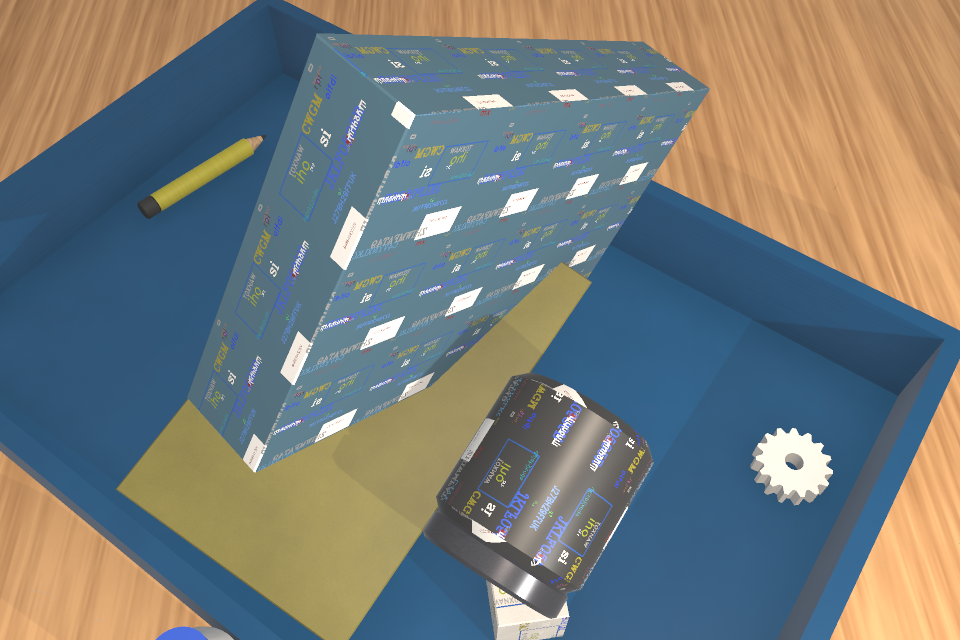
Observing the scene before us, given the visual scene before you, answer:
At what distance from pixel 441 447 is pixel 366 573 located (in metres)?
0.08

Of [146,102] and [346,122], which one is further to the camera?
[146,102]

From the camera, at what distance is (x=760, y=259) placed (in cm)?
59.0

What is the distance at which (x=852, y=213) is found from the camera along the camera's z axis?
2.299 feet

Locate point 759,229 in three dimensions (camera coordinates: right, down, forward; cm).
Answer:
(22.3, -7.2, 69.0)

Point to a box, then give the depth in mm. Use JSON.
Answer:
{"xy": [423, 217], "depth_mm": 349}

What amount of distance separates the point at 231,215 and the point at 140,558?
30.9 cm

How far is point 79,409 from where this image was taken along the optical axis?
1.933 ft

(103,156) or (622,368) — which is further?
(103,156)

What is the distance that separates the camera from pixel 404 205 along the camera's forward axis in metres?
0.33

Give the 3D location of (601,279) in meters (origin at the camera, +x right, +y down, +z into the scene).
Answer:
(0.092, -0.031, 0.657)

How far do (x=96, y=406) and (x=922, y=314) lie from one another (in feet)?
1.80

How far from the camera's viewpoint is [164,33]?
821 millimetres

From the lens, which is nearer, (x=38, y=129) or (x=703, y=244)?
(x=703, y=244)

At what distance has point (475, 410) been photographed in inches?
19.54

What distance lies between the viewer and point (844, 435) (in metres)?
0.58

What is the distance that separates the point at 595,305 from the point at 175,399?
1.004ft

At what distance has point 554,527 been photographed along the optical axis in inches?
16.21

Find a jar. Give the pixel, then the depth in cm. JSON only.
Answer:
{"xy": [539, 491], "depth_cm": 41.3}
